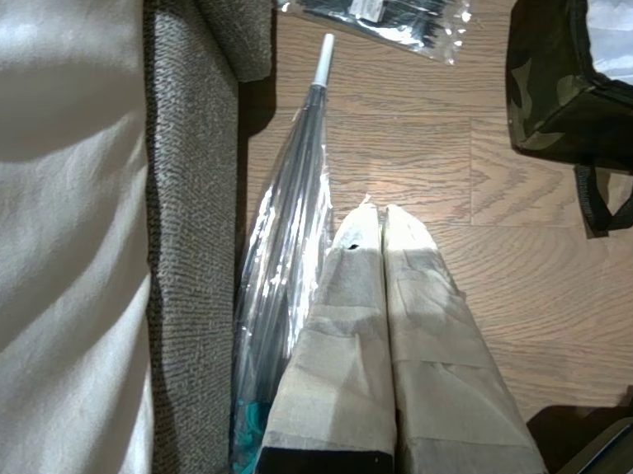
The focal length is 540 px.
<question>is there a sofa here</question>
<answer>yes</answer>
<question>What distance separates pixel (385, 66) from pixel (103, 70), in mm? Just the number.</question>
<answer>479</answer>
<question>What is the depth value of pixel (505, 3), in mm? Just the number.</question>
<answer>658</answer>
